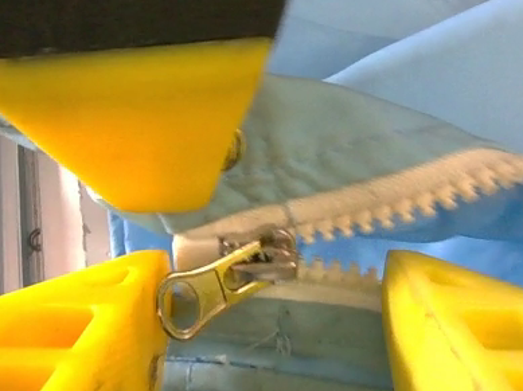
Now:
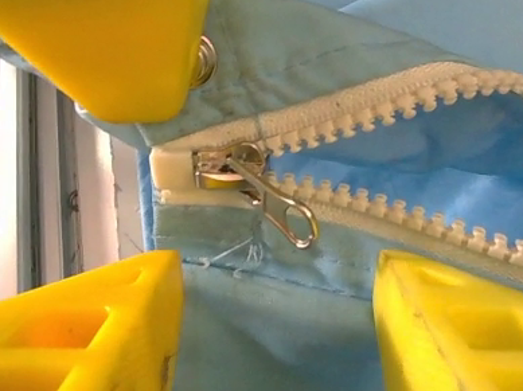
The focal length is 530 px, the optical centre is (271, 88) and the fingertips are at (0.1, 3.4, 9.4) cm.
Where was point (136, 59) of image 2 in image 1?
[167, 159]
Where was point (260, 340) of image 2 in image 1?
out of view
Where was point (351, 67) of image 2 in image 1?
[386, 156]
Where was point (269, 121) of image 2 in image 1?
[299, 207]
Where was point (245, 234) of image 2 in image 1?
[271, 327]
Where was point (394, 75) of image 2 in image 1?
[429, 164]
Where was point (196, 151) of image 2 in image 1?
[222, 238]
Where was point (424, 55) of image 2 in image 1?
[456, 142]
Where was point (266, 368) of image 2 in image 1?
out of view
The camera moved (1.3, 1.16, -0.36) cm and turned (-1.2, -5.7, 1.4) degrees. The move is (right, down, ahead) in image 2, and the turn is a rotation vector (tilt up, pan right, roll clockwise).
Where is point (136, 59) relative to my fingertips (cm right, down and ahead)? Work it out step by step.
Same point in image 1: (167, 159)
Lens distortion: small
Without the rotation = (167, 159) rotated by (1.2, 5.7, -1.4) degrees = (223, 149)
Shift in y = 149 - 59 = 90 px
Pixels from centre = 149 - 88 = 61 px
Depth = (focal length * move down - pixels from centre * move ahead) / shift = (530 * 1.16 - 61 * (-0.36)) / 90 = (614.8 - (-21.96)) / 90 = 636.76 / 90 = 7.1 cm
Right of the camera = (x - centre x) * depth / focal length = (136 - 271) * 7.1 / 530 = -1.8 cm
Down from the camera = (y - centre y) * depth / focal length = (59 - 88) * 7.1 / 530 = -0.4 cm
From the fingertips = (right, down, depth) - fingertips = (-1.8, -0.4, 7.1) - (0.1, 3.4, 9.4) = (-1.9, -3.8, -2.3) cm
Would closing now pinch that exact spot? no
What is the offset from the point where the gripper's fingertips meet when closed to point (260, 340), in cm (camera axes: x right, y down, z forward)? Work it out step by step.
Same point in image 1: out of view, so can't triangulate
Estimated depth ≈ 9.3 cm
Right of the camera = (x - centre x) * depth / focal length = (260 - 271) * 9.3 / 530 = -0.2 cm
Down from the camera = (y - centre y) * depth / focal length = (340 - 88) * 9.3 / 530 = 4.4 cm
From the fingertips = (right, down, depth) - fingertips = (-0.2, 4.4, 9.3) - (0.1, 3.4, 9.4) = (-0.3, 1.0, -0.1) cm
Would closing now pinch that exact spot? yes
